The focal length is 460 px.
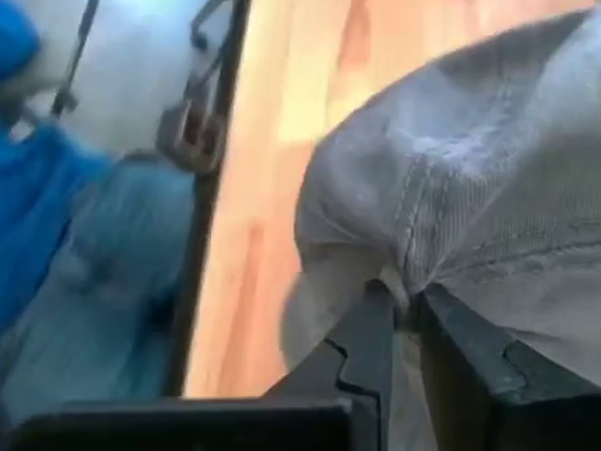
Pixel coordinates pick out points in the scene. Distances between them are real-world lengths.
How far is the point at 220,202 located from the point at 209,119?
0.072 metres

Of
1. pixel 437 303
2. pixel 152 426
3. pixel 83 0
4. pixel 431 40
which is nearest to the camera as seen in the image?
pixel 152 426

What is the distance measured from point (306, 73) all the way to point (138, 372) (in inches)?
16.92

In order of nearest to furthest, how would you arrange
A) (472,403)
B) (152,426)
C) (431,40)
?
(152,426)
(472,403)
(431,40)

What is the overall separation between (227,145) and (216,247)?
3.84 inches

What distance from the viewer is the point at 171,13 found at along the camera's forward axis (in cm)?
204.1

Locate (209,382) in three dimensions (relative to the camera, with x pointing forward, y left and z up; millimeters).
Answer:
(347, 66, -116)

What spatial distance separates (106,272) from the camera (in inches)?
26.48

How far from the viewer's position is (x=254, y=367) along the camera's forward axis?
13.23 inches

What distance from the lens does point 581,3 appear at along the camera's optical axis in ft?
1.058

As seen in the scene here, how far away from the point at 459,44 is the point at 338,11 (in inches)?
5.12

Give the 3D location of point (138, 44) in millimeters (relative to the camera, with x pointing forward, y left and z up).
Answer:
(2056, 687, 780)

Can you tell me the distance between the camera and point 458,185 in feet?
0.330

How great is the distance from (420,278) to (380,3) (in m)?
0.383

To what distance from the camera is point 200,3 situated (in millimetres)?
1980

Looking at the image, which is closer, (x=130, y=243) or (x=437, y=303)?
(x=437, y=303)

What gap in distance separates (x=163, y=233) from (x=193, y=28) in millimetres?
1488

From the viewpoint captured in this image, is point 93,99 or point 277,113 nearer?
point 277,113

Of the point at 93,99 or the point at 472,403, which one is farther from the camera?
the point at 93,99

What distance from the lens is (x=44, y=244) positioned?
2.243ft

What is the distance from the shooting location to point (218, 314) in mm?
365

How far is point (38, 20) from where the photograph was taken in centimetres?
248.9

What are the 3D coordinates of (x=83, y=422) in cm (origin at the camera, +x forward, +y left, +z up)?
(3.6, 1.6, -1.5)
